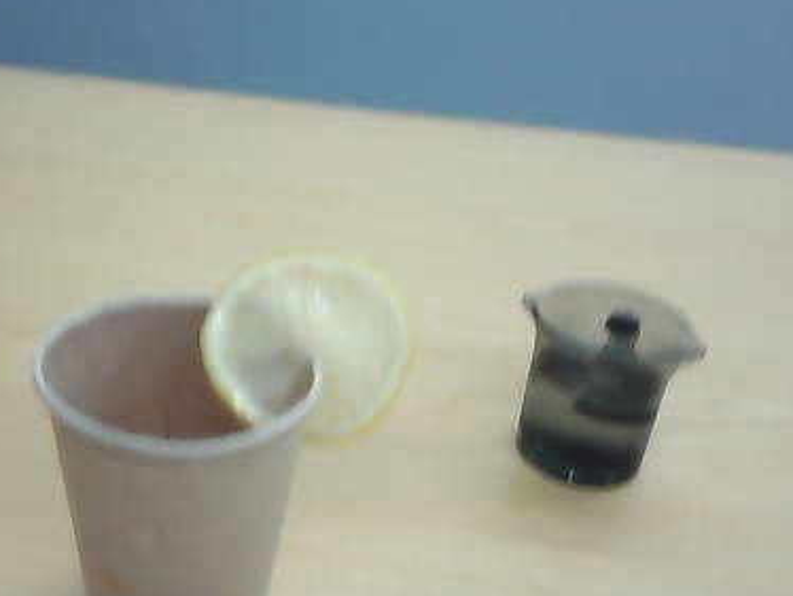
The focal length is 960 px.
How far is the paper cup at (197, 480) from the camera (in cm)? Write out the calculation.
Real size ≈ 6.3 cm
Edge pixels: (70, 509), (295, 458)
Apparent size = √((295 - 70)² + (509 - 458)²) = 231 px
Depth = focal length × real size / apparent size = 960 × 6.3 / 231 = 26.2 cm
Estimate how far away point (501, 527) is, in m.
0.35
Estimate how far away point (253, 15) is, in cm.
71.3
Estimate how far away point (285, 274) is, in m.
0.28
